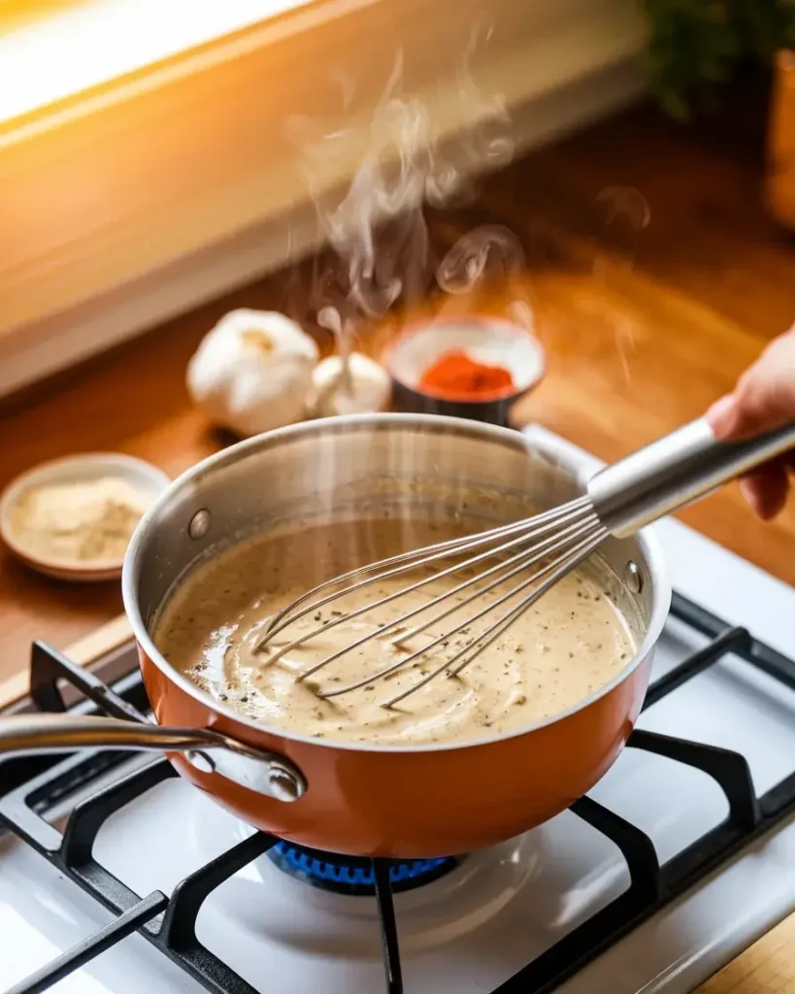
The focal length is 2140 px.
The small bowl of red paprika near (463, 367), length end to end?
73 millimetres
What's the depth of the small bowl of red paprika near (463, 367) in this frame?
997 millimetres
